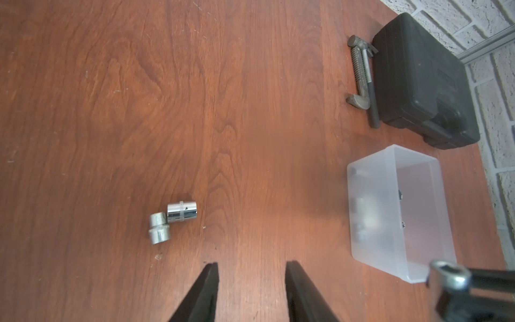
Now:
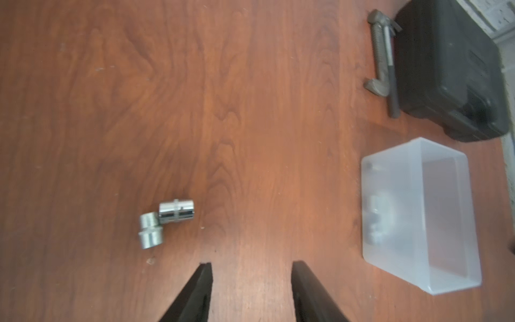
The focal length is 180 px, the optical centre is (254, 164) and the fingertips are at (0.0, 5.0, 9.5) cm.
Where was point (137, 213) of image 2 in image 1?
[147, 213]
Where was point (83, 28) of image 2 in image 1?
[104, 58]
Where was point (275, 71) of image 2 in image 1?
[266, 90]
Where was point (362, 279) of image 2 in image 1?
[352, 276]
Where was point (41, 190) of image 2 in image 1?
[66, 194]
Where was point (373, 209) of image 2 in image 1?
[358, 210]
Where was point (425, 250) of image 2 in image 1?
[402, 245]
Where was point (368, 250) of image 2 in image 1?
[356, 248]
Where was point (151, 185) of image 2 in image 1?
[159, 189]
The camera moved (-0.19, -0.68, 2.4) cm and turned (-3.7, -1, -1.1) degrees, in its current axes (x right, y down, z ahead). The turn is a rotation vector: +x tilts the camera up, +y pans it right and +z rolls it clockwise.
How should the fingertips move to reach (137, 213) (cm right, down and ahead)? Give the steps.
Same point in image 1: (147, 213)
Lens distortion: small
Without the rotation = (147, 213) rotated by (3.7, 1, 1.1) degrees = (152, 198)
Parallax in x = 152 - 137 = 15 px
Pixels from centre = 152 - 254 = -102 px
Depth = (focal length × move right - pixels from centre × move ahead) / parallax = (180 × (-0.19) - (-102) × 2.4) / 15 = (-34.2 - (-244.8)) / 15 = 210.6 / 15 = 14.0 cm
Right of the camera ≈ -9.1 cm
Down from the camera ≈ 3.6 cm
Offset = (right, down, depth) - fingertips = (-9.1, 3.6, 14.0) - (0.0, 5.0, 9.5) = (-9.1, -1.4, 4.5) cm
Between the fingers? no
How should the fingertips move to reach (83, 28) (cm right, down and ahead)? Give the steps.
Same point in image 1: (104, 58)
Lens distortion: small
Without the rotation = (104, 58) rotated by (3.7, 1, 1.1) degrees = (105, 40)
Parallax in x = 105 - 83 = 22 px
Pixels from centre = 105 - 254 = -149 px
Depth = (focal length × move right - pixels from centre × move ahead) / parallax = (180 × (-0.19) - (-149) × 2.4) / 22 = (-34.2 - (-357.6)) / 22 = 323.4 / 22 = 14.7 cm
Right of the camera ≈ -14.0 cm
Down from the camera ≈ -10.4 cm
Offset = (right, down, depth) - fingertips = (-14.0, -10.4, 14.7) - (0.0, 5.0, 9.5) = (-14.0, -15.4, 5.2) cm
Between the fingers? no
